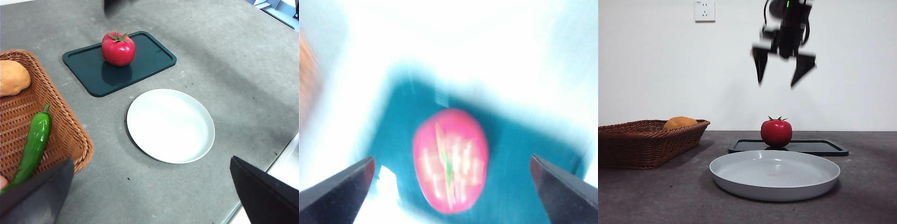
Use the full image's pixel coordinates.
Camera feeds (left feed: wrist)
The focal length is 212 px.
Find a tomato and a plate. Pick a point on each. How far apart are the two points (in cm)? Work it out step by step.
Tomato: at (119, 48), depth ≈ 49.4 cm
Plate: at (171, 125), depth ≈ 45.5 cm
Offset in the image plane ≈ 21.3 cm
Depth offset = 49.4 − 45.5 = 3.9 cm
Distance = √(offset in the image plane² + depth offset²) = √(21.3² + 3.9²) = 21.7 cm
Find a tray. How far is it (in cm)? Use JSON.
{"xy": [149, 59], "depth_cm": 58.4}
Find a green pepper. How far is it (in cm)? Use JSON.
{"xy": [32, 144], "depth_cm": 33.7}
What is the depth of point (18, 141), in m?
0.368
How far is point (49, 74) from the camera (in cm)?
48.7
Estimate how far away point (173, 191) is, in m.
0.372
